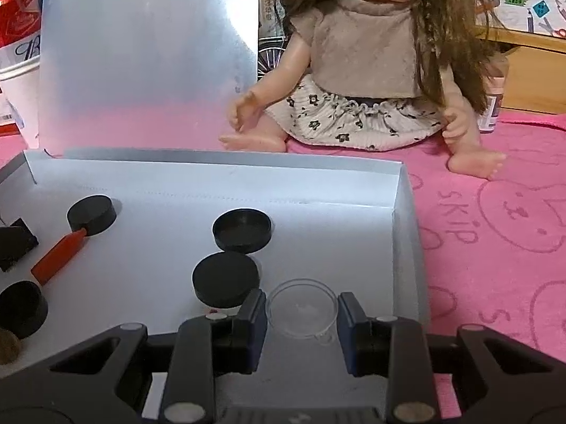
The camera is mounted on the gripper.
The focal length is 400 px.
<question>Imagine walking toward the camera from a point far beyond both objects along its line of sight. Which would you reach second, the black disc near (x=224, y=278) or the doll?</question>
<answer>The black disc.</answer>
<question>Which of the doll or the black disc could the wrist camera touch with a longer straight move?</question>
<answer>The doll.</answer>
<question>Reading the picture upward from its lower edge, which comes last, the doll or the black disc?</question>
<answer>The doll.</answer>
<question>Taking x as the pixel column, increasing rightward, which object would argmax over x return: the black disc or the doll?</question>
<answer>The doll.</answer>
